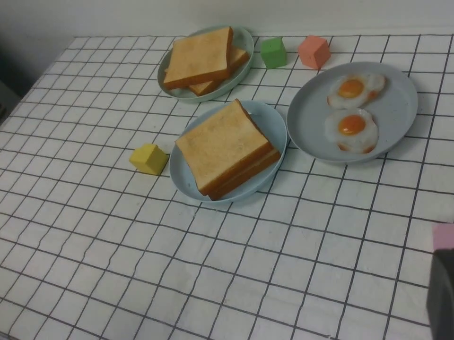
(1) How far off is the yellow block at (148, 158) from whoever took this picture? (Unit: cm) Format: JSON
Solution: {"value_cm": 64.5}
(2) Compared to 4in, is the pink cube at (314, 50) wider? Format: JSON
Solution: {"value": false}
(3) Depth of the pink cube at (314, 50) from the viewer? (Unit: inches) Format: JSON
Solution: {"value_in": 26.6}
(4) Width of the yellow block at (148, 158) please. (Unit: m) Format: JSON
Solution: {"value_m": 0.048}
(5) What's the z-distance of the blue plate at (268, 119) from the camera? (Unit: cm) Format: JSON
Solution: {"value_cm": 66.0}
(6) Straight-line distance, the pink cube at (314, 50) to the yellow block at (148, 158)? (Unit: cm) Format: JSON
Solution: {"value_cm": 30.6}
